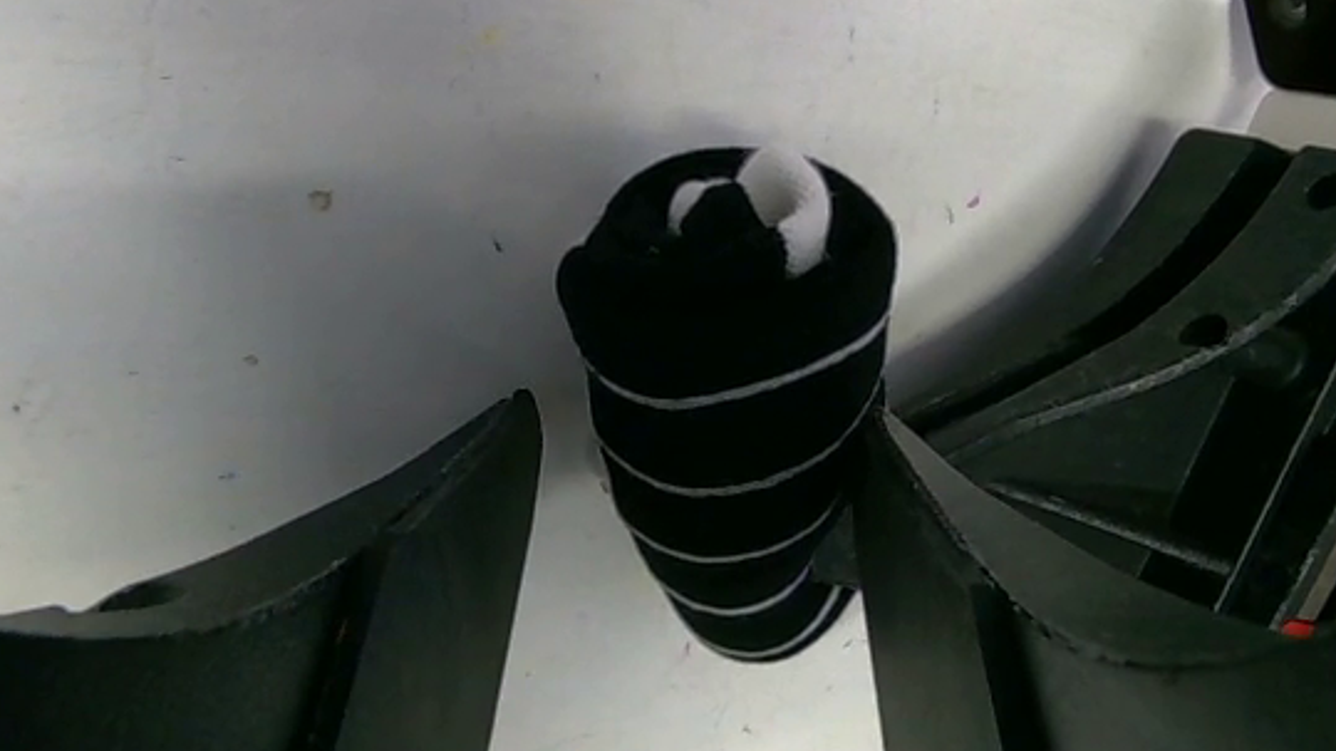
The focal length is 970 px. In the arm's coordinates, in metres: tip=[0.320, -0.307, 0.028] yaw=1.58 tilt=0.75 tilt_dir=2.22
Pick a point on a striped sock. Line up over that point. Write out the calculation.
Striped sock: pixel (734, 402)
Spot straight below the gripper: (691, 423)
Error right in the image ~ -0.007 m (measured parallel to the ground, though from here the point appears right of the landing spot)
Error up in the image ~ 0.018 m
Image right, in the arm's axes = (cos(yaw), sin(yaw)) = (cos(1.58), sin(1.58)) = (-0.009, 1.000)
Image up, in the arm's axes = (-sin(yaw), cos(yaw)) = (-1.000, -0.009)
Move = error right * image right + error up * image up = -0.007 * (-0.009, 1.000) + 0.018 * (-1.000, -0.009) = (-0.018, -0.007) m
Goal = tip + move = (0.320, -0.307) + (-0.018, -0.007) = (0.302, -0.314) m
Distance to move = sqrt((-0.018)**2 + (-0.007)**2) = 0.019 m
Lined up to begin with (within 0.02 m)? 0.019 < 0.02, so yes
